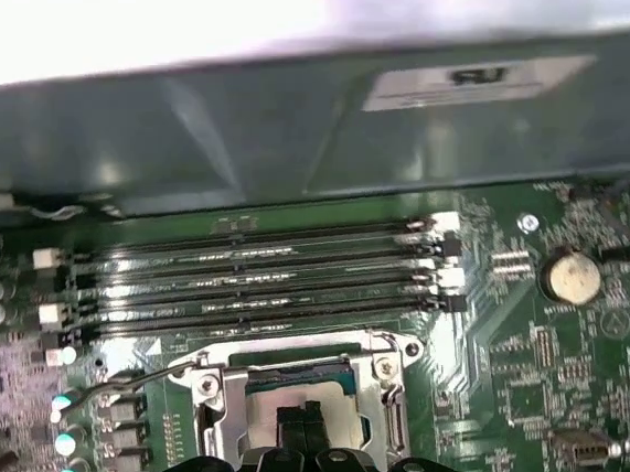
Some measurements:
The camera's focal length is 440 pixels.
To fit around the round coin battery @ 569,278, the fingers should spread 2 centimeters.
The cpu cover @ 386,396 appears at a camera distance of 17 centimeters.
